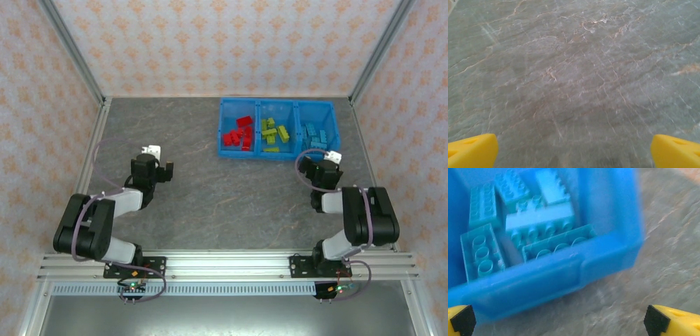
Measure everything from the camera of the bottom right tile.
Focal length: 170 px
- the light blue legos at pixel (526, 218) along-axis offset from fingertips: 9.1cm
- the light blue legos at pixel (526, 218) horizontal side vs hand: Left
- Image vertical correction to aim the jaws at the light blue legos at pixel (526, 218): Up
